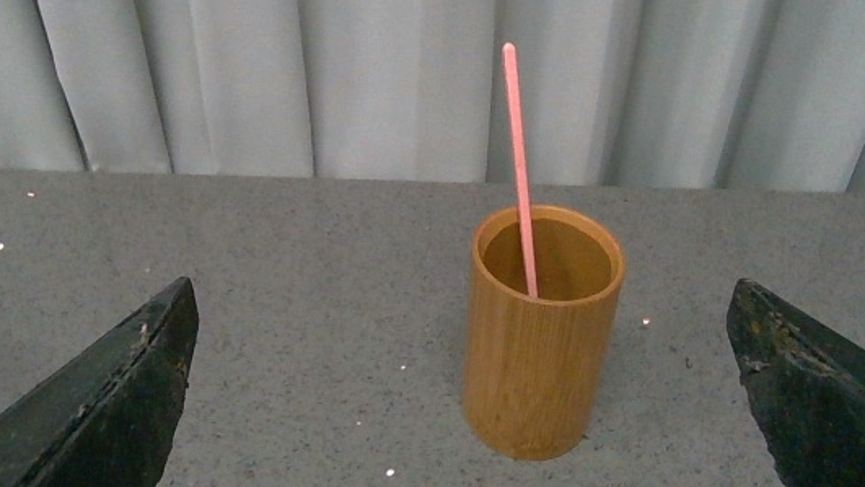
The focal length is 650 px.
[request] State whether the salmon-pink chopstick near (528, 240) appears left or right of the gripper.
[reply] right
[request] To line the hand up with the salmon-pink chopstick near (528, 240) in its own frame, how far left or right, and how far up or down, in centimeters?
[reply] 6.6 cm right, 15.9 cm down
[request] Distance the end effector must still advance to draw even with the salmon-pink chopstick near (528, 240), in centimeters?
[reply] 21.8 cm
